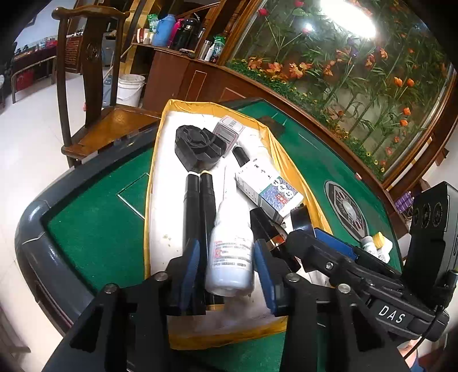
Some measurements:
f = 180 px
To fit around the white bottle at (229,266), the fingers should spread 0.029 meters.
The z-distance from the camera to the white bottle at (229,266) is 0.105 meters.
